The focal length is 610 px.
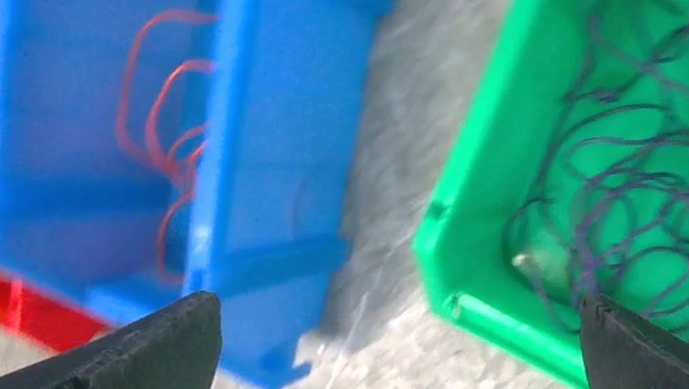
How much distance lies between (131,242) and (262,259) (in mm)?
148

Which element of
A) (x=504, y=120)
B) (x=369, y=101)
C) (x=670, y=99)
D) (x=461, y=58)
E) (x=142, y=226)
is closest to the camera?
(x=504, y=120)

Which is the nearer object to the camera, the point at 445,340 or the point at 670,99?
the point at 670,99

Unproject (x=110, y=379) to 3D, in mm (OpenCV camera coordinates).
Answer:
(-37, 29, 100)

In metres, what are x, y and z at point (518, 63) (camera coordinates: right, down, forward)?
(0.062, -0.046, 0.212)

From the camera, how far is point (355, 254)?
0.339m

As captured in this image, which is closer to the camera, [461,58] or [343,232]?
[461,58]

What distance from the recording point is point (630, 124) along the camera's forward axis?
0.846 ft

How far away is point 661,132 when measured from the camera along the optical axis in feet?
0.823

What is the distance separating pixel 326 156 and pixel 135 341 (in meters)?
0.212

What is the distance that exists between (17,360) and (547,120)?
458 mm

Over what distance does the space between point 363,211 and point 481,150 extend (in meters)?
0.123

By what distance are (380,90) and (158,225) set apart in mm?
174

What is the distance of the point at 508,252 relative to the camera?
0.291m

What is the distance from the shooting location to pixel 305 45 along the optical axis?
0.276m

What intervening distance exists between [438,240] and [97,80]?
0.221 metres

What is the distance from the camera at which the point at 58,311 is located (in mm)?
395

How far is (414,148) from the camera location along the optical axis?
31.8 centimetres

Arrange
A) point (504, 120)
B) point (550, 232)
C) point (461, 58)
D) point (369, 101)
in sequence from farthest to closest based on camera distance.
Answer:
point (369, 101), point (461, 58), point (550, 232), point (504, 120)

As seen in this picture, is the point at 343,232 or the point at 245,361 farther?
the point at 343,232

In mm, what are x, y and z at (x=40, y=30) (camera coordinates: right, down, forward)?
(-146, -79, 319)

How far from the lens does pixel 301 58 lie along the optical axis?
0.276 metres

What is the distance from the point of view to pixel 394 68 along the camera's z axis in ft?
1.060
